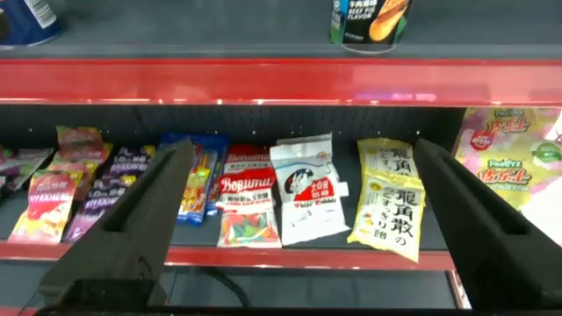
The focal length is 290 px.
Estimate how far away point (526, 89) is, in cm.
25.6
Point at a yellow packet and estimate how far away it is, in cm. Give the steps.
Location: (387, 227)
Edge pixels: (358, 206), (420, 221)
Size in the image = sqrt((420 - 358)^2 + (221 - 206)^2) = 64 px
Actual size: about 12.4 cm
Depth = focal length * actual size / size in the image = 290 * 12.4 / 64 = 56.2 cm
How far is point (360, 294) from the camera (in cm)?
88.6
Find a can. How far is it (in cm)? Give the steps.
Location: (367, 26)
Edge pixels: (331, 26), (405, 26)
Size in the image = 405 - 331 = 74 px
Actual size: about 6.1 cm
Depth = focal length * actual size / size in the image = 290 * 6.1 / 74 = 23.9 cm
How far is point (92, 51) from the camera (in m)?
0.264
